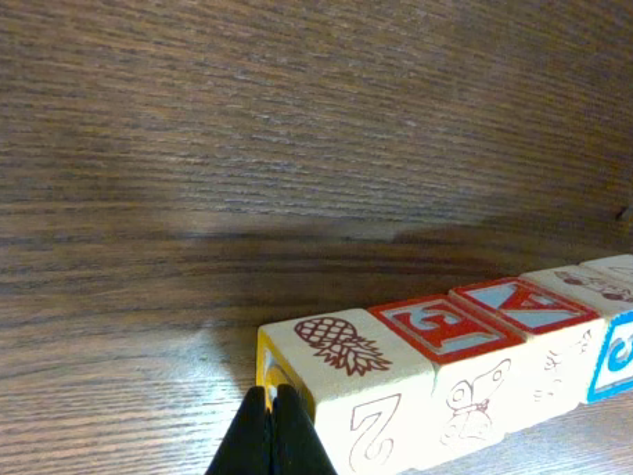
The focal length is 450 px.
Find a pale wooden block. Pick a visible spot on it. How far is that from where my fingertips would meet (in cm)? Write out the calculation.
Where the fingertips would meet: pixel (271, 409), depth ≈ 9.5 cm
Pale wooden block: pixel (362, 378), depth ≈ 9.2 cm
Ahead = object depth - fingertip depth = 9.2 - 9.5 = -0.3 cm
Right of the fingertips ≈ 1.8 cm
Down from the fingertips ≈ -0.7 cm
Straight-line distance = √(ahead² + right² + down²) = √((-0.3)² + 1.8² + (-0.7)²) = 2.0 cm
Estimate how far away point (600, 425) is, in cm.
20.8
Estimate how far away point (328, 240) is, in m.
0.113
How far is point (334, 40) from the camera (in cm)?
9.7
